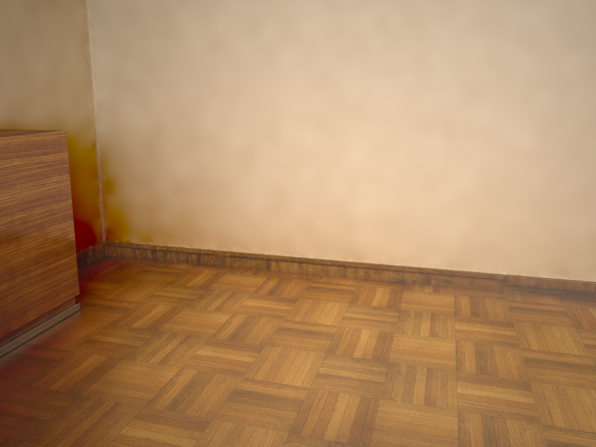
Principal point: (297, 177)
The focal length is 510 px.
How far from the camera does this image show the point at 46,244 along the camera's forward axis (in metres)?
2.33

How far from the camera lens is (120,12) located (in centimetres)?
312

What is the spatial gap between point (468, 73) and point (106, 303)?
220cm

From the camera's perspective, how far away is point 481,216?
2.73 metres

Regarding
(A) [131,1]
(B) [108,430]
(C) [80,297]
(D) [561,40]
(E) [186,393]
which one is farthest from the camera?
(A) [131,1]

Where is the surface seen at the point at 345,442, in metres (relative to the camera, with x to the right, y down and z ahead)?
(0.15, 0.82, 1.59)

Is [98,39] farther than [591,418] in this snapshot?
Yes

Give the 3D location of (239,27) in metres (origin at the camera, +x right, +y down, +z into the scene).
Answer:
(-0.33, -0.85, 2.93)

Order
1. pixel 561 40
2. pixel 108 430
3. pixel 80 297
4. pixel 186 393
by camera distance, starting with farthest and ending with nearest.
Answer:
pixel 80 297, pixel 561 40, pixel 186 393, pixel 108 430

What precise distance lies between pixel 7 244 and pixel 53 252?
27cm

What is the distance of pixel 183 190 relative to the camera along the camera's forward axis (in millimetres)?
3194

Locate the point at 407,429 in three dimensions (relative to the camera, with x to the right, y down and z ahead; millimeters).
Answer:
(350, 808, 1649)

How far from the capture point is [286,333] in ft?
7.57

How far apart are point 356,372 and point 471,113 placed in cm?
144

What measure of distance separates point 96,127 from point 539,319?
276cm

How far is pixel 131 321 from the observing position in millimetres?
2436

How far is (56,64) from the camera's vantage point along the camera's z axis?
294 cm

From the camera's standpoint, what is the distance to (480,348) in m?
2.15

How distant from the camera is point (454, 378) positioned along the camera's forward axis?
1.94 m

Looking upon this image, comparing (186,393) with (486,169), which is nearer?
(186,393)

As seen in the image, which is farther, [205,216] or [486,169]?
[205,216]

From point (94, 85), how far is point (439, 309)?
8.01 feet

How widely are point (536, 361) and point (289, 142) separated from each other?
1640 millimetres
